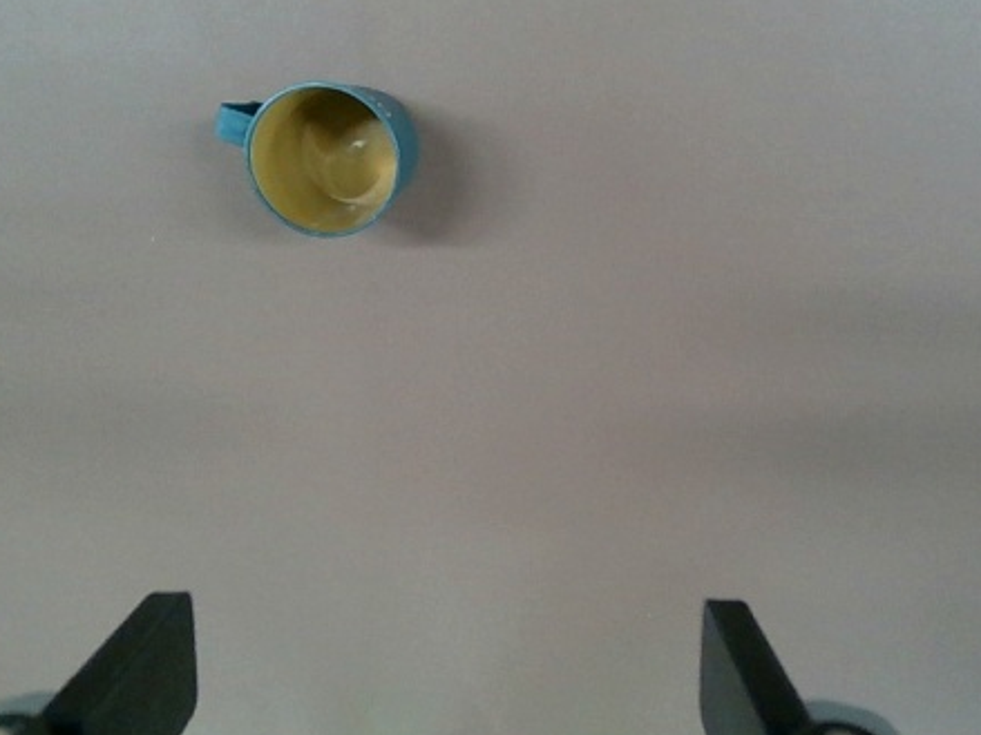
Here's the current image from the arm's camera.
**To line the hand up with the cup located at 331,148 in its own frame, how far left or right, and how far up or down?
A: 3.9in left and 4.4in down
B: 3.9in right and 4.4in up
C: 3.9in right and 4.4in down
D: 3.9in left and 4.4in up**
D

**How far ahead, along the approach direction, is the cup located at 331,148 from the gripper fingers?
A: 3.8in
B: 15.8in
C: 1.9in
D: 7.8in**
B

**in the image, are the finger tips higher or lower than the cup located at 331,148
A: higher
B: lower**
B

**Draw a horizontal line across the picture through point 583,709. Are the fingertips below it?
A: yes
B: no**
B

